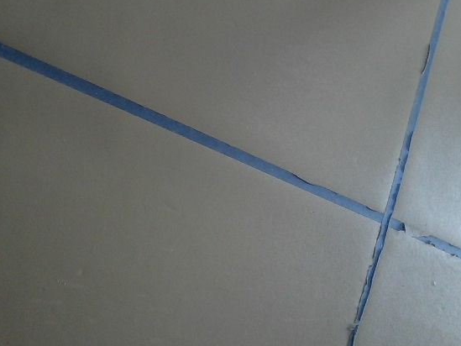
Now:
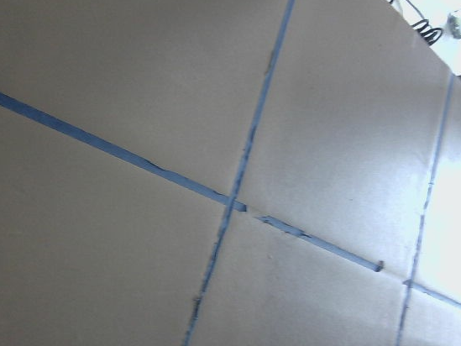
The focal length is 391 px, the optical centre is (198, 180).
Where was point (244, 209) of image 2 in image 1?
[402, 228]
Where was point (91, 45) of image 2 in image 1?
[236, 57]
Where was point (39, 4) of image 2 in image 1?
[185, 20]
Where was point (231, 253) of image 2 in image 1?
[388, 277]
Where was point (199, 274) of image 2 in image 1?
[353, 300]
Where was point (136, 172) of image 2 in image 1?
[282, 187]
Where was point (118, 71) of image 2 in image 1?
[262, 81]
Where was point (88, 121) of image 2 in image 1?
[234, 135]
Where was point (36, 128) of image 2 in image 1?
[185, 144]
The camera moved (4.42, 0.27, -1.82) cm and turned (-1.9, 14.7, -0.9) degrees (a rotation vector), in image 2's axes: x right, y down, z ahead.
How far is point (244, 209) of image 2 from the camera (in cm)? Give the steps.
Match in image 1: (402, 228)
Lens distortion: small
Corrected for the turn = (402, 228) rotated by (1.9, -14.7, 0.9) degrees = (286, 213)
Parallax in x = 286 − 244 = 42 px
Pixels from centre = 286 − 198 = 88 px
Depth = (focal length × move right − pixels from centre × move ahead) ÷ parallax = (391 × 4.42 − 88 × (-1.82)) ÷ 42 = (1728.22 − (-160.16)) ÷ 42 = 1888.38 ÷ 42 = 45.0 cm
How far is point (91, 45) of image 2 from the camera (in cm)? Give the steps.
Match in image 1: (236, 57)
Lens distortion: small
Corrected for the turn = (236, 57) rotated by (1.9, -14.7, 0.9) degrees = (137, 41)
Parallax in x = 137 − 91 = 46 px
Pixels from centre = 137 − 198 = -61 px
Depth = (focal length × move right − pixels from centre × move ahead) ÷ parallax = (391 × 4.42 − (-61) × (-1.82)) ÷ 46 = (1728.22 − 111.02) ÷ 46 = 1617.2 ÷ 46 = 35.2 cm
